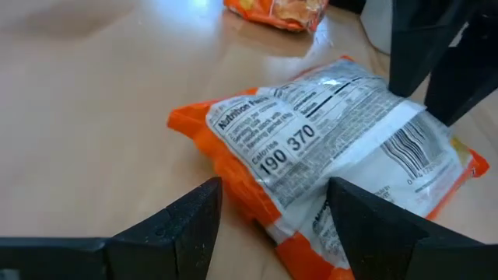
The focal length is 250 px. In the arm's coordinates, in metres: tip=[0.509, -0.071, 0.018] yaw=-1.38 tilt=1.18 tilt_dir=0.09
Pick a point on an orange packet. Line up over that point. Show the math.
Orange packet: at (334, 155)
Where the gripper would land: (274, 186)
Gap right in the picture: about 0.023 m
Gap up in the picture: about 0.010 m
Picture right, in the arm's axes = (cos(yaw), sin(yaw)) = (cos(-1.38), sin(-1.38)) = (0.190, -0.982)
Picture up, in the arm's axes = (-sin(yaw), cos(yaw)) = (0.982, 0.190)
Move = gap right * picture right + gap up * picture up = 0.023 * (0.190, -0.982) + 0.010 * (0.982, 0.190) = (0.014, -0.021) m
Goal = tip + move = (0.509, -0.071) + (0.014, -0.021) = (0.523, -0.092) m
Distance to move = sqrt(0.014^2 + (-0.021)^2) = 0.025 m
Already lined up (within 0.02 m)? 0.025 >= 0.02, so no
